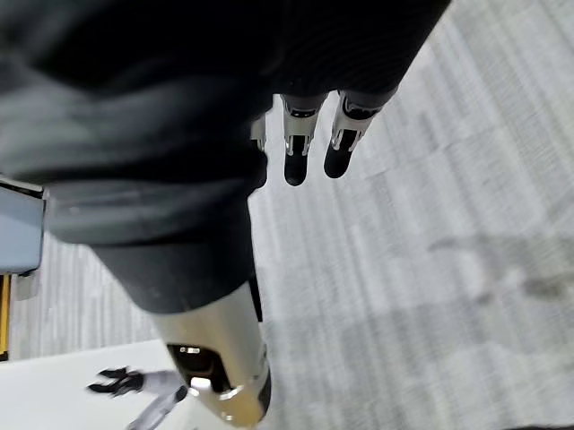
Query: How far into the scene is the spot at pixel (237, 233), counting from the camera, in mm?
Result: 64 mm
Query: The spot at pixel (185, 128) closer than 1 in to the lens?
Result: no
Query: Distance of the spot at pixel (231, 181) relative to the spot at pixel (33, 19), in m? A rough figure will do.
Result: 0.04 m
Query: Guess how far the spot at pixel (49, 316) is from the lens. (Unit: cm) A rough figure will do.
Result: 148 cm
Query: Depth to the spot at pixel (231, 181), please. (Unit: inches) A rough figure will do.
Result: 2 in
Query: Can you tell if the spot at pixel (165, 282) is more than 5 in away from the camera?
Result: no
